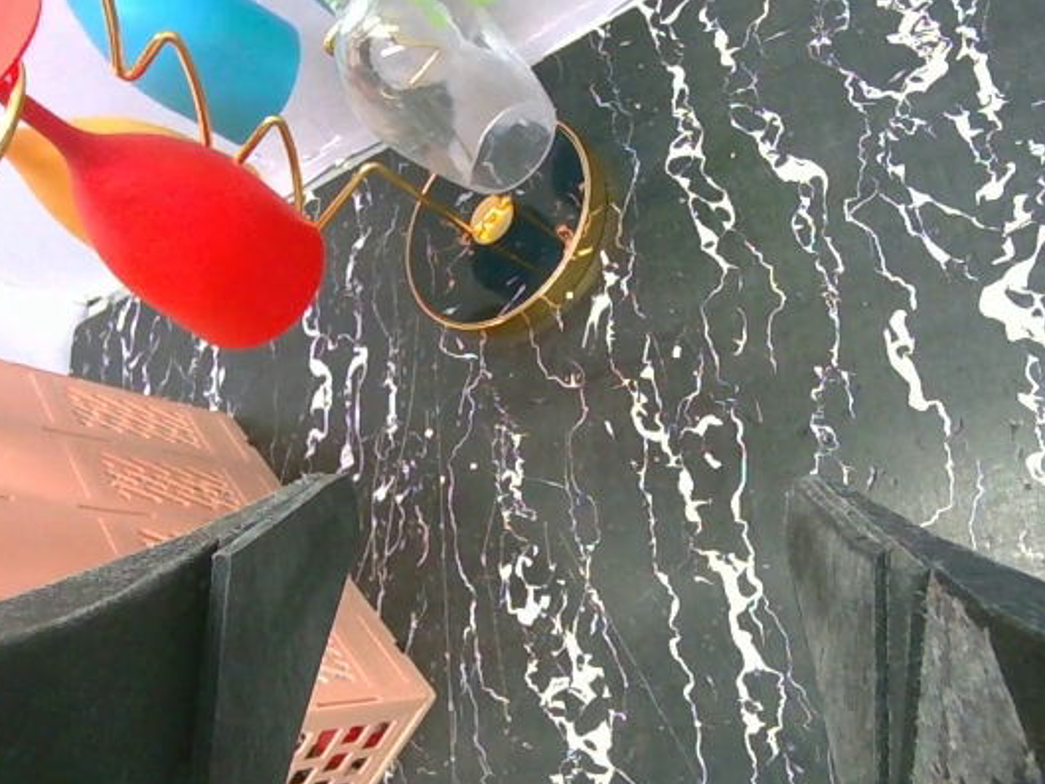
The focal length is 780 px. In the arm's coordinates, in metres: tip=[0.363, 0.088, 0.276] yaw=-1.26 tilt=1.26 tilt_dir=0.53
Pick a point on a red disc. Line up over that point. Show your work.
Red disc: pixel (8, 40)
Going straight down, the gripper lands at: (881, 583)
Error right in the image ≈ -0.180 m
Error up in the image ≈ 0.156 m
Image right, in the arm's axes = (cos(yaw), sin(yaw)) = (cos(-1.26), sin(-1.26)) = (0.306, -0.952)
Image up, in the arm's axes = (-sin(yaw), cos(yaw)) = (0.952, 0.306)
Move = error right × image right + error up × image up = -0.180 × (0.306, -0.952) + 0.156 × (0.952, 0.306) = (0.093, 0.219) m
Goal = tip + move = (0.363, 0.088) + (0.093, 0.219) = (0.456, 0.307) m
Length of the move = √(0.093² + 0.219²) = 0.238 m
Lined up already (within 0.02 m)? 0.238 ≥ 0.02, so no
